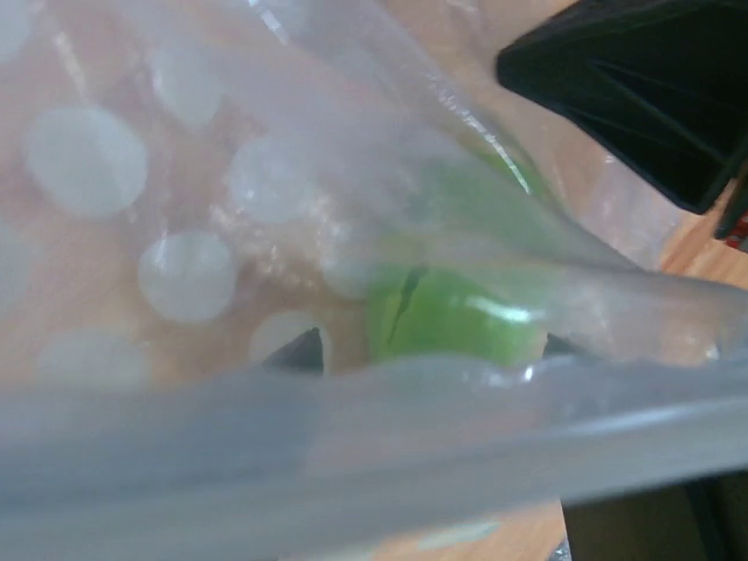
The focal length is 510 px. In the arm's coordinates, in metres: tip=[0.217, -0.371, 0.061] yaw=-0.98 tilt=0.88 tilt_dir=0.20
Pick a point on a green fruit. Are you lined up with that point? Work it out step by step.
Green fruit: pixel (448, 317)
Spot straight below the gripper: (379, 319)
Offset right in the image ≈ 0.024 m
Offset up in the image ≈ 0.002 m
Image right, in the arm's axes = (cos(yaw), sin(yaw)) = (cos(-0.98), sin(-0.98)) = (0.557, -0.830)
Image up, in the arm's axes = (-sin(yaw), cos(yaw)) = (0.830, 0.557)
Move = offset right × image right + offset up × image up = 0.024 × (0.557, -0.830) + 0.002 × (0.830, 0.557) = (0.015, -0.019) m
Goal = tip + move = (0.217, -0.371) + (0.015, -0.019) = (0.232, -0.390) m
Distance to move = √(0.015² + (-0.019)²) = 0.024 m
Lined up (within 0.02 m)? 0.024 ≥ 0.02, so no
